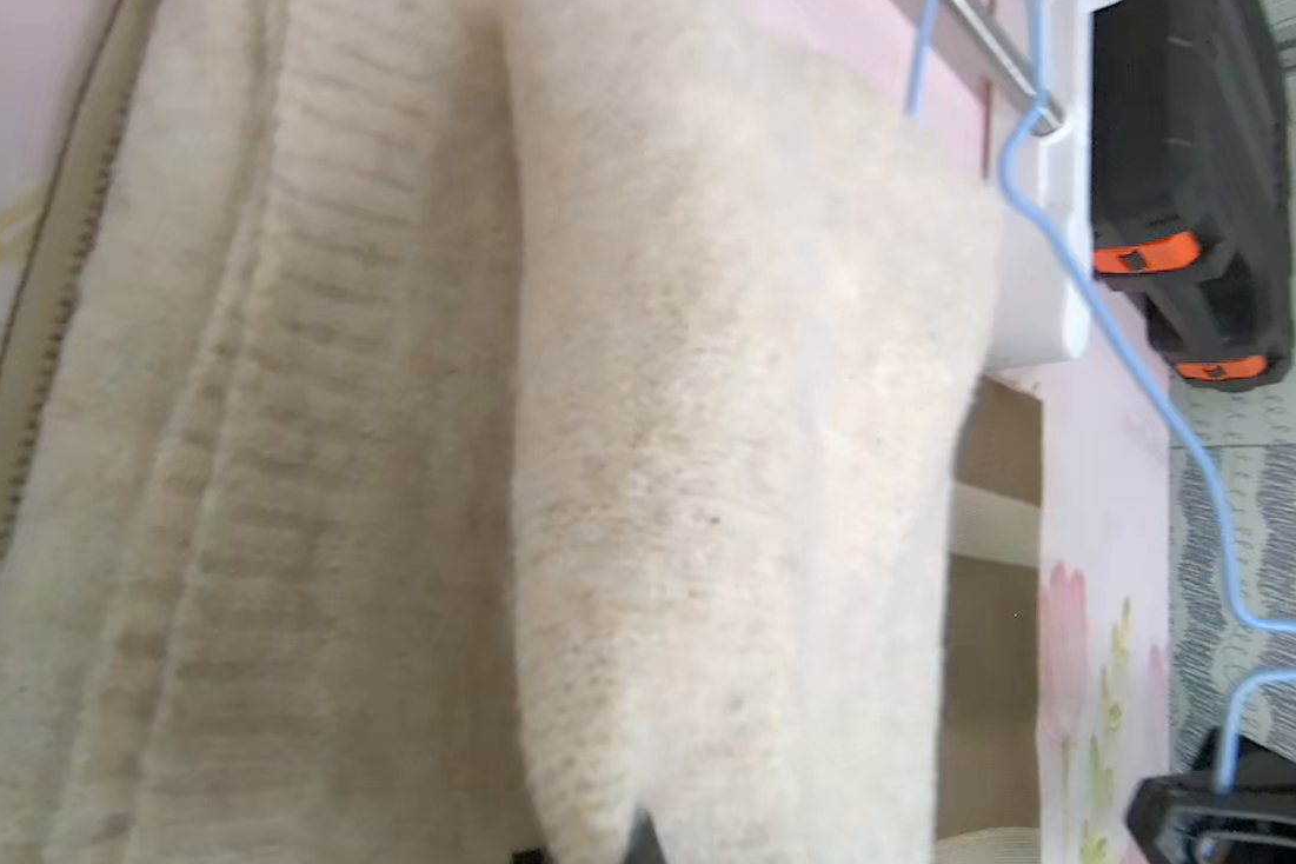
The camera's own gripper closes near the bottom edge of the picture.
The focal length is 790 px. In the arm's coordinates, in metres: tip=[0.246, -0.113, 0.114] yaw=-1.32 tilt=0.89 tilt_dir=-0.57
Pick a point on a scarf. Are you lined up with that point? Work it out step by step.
Scarf: pixel (710, 399)
Going straight down, the gripper lands at: (367, 733)
Error right in the image ≈ 0.011 m
Error up in the image ≈ 0.051 m
Image right, in the arm's axes = (cos(yaw), sin(yaw)) = (cos(-1.32), sin(-1.32)) = (0.248, -0.969)
Image up, in the arm's axes = (-sin(yaw), cos(yaw)) = (0.969, 0.248)
Move = error right * image right + error up * image up = 0.011 * (0.248, -0.969) + 0.051 * (0.969, 0.248) = (0.052, 0.002) m
Goal = tip + move = (0.246, -0.113) + (0.052, 0.002) = (0.298, -0.111) m
Distance to move = sqrt(0.052^2 + 0.002^2) = 0.052 m
Lined up (within 0.02 m)? 0.052 >= 0.02, so no
